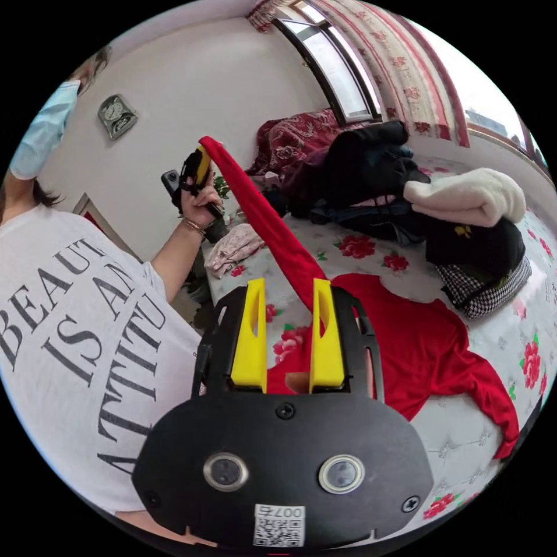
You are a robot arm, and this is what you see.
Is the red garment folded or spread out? Spread out, with one sleeve lifted
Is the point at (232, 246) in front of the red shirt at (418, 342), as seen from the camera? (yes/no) No
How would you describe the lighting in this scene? The scene is brightly lit, with daylight coming in through the window.
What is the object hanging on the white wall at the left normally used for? Telling the time
